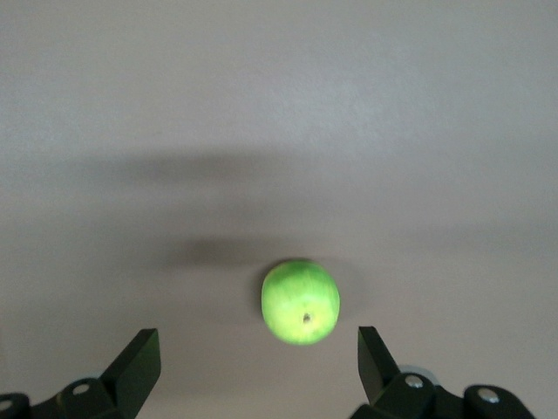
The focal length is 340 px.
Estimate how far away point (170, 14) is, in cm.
31.2
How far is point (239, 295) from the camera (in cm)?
37.8
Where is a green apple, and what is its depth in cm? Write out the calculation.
Location: (301, 301)
Edge pixels: (300, 260), (300, 344)
Apparent size = 344 - 260 = 84 px
True size ≈ 8.1 cm
Depth = focal length * true size / apparent size = 340 * 8.1 / 84 = 32.8 cm
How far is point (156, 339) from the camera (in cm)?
14.7
